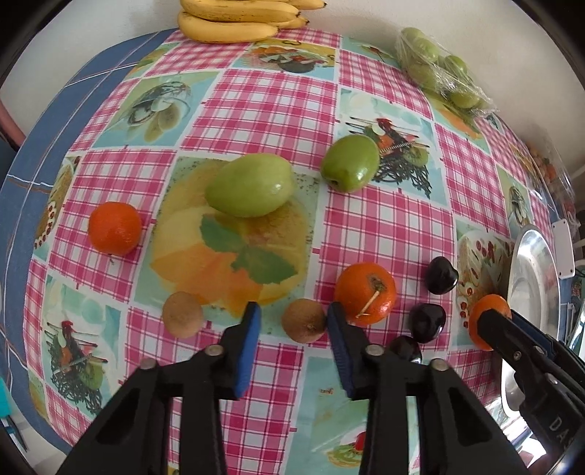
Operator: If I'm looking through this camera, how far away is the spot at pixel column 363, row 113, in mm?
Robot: 184 mm
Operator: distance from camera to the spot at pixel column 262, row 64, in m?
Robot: 0.189 m
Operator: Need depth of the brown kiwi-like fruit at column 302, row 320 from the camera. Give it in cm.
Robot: 11.6 cm
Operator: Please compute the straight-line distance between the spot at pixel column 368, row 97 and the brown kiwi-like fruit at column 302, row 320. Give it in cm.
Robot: 23.1 cm
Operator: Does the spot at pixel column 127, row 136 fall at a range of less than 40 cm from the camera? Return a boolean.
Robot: true
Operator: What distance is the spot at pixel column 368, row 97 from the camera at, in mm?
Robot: 191 mm
